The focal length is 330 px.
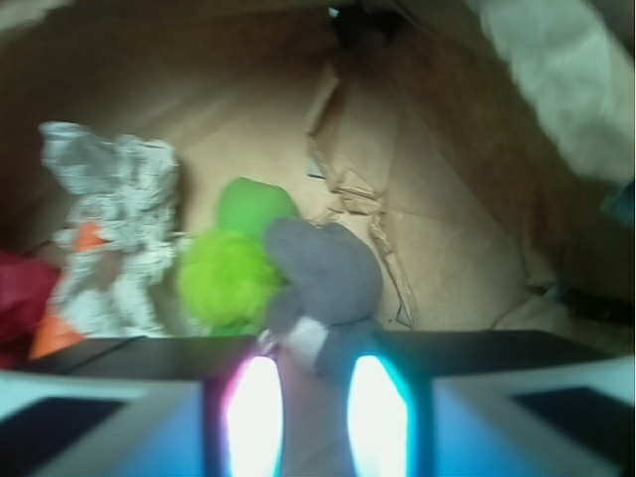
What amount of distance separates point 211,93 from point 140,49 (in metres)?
0.037

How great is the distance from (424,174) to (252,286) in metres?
0.097

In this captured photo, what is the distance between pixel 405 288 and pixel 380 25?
4.74 inches

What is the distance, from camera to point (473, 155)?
0.485 ft

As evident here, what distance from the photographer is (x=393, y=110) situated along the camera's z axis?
0.157 metres

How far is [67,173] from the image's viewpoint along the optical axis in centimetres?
12.6

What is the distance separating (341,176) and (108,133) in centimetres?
11.7

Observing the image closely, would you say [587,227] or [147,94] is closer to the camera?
[587,227]

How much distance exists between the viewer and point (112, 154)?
0.133m

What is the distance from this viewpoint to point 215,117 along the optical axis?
0.165 m

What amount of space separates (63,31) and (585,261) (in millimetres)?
209

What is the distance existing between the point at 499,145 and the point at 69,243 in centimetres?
19.5

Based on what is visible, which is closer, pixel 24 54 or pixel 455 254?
pixel 24 54

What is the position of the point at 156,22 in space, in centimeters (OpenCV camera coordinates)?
(-5.9, -9.0, 12.6)

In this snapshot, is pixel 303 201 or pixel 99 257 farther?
pixel 303 201

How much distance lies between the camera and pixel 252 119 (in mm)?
166

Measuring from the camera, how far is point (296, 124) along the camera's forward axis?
0.164 meters

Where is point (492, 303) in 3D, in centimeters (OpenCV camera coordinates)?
(8.7, 2.7, 14.6)

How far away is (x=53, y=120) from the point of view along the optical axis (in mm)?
139

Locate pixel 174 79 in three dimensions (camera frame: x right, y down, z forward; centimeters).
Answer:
(-6.2, -7.9, 15.4)

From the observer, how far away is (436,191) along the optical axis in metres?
0.154
